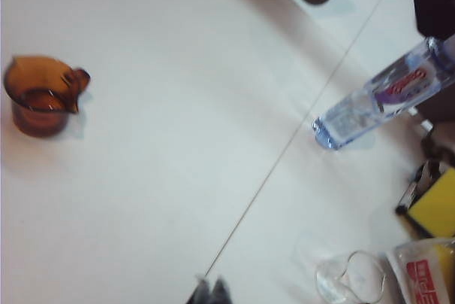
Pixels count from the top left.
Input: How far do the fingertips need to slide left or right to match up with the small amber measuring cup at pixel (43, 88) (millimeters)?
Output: Left: 187 mm.
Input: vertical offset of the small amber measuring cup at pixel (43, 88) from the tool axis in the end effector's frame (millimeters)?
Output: Down: 36 mm.
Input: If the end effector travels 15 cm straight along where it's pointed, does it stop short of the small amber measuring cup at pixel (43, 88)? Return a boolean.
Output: True
